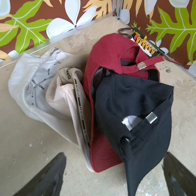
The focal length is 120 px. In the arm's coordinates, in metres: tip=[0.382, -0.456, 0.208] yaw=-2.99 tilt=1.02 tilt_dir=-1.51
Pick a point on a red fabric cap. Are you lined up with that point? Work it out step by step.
Red fabric cap: at (108, 51)
Where the gripper would land if lowered straight down: (105, 165)
Error right in the picture ≈ -0.007 m (as if seen from straight overhead; perspective puts the point's pixel right of the landing spot)
Error up in the picture ≈ 0.157 m
Picture right, in the arm's axes = (cos(yaw), sin(yaw)) = (cos(-2.99), sin(-2.99)) = (-0.989, -0.151)
Picture up, in the arm's axes = (-sin(yaw), cos(yaw)) = (0.151, -0.989)
Move = error right × picture right + error up × picture up = -0.007 × (-0.989, -0.151) + 0.157 × (0.151, -0.989) = (0.031, -0.154) m
Target = tip + move = (0.382, -0.456) + (0.031, -0.154) = (0.413, -0.610) m
Distance to move = √(0.031² + (-0.154)²) = 0.157 m
Lined up (within 0.02 m)? 0.157 ≥ 0.02, so no
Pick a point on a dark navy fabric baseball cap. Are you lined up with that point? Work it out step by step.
Dark navy fabric baseball cap: at (130, 99)
Where the gripper would land if lowered straight down: (105, 165)
Error right in the picture ≈ 0.054 m
Error up in the picture ≈ 0.123 m
Picture right, in the arm's axes = (cos(yaw), sin(yaw)) = (cos(-2.99), sin(-2.99)) = (-0.989, -0.151)
Picture up, in the arm's axes = (-sin(yaw), cos(yaw)) = (0.151, -0.989)
Move = error right × picture right + error up × picture up = 0.054 × (-0.989, -0.151) + 0.123 × (0.151, -0.989) = (-0.035, -0.130) m
Target = tip + move = (0.382, -0.456) + (-0.035, -0.130) = (0.347, -0.586) m
Distance to move = √((-0.035)² + (-0.130)²) = 0.135 m
Lined up (within 0.02 m)? 0.135 ≥ 0.02, so no
